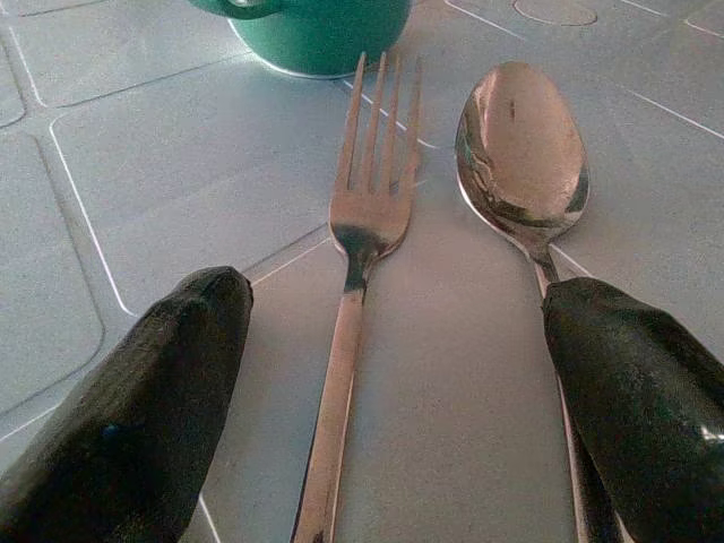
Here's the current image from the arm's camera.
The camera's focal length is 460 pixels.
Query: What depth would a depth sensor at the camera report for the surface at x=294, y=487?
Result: About 8.0 centimeters
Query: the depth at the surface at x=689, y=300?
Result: About 11.2 centimeters
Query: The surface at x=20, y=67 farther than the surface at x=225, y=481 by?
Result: About 9.2 centimeters
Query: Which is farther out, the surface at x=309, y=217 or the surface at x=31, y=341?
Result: The surface at x=309, y=217
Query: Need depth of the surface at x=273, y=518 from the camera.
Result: About 7.6 centimeters
